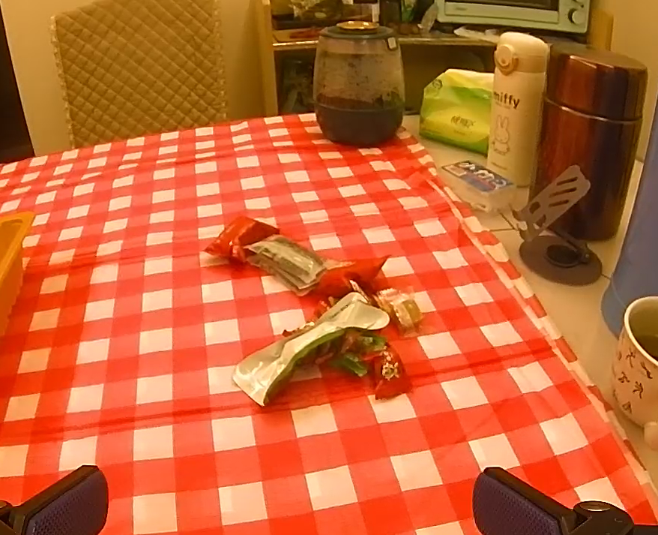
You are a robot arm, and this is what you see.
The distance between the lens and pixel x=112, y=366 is 417 mm.
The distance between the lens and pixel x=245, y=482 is 330 mm.
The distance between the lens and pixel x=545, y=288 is 500 mm.
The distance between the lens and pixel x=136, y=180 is 706 mm.
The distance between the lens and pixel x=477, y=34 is 1288 mm.
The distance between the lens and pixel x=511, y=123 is 635 mm.
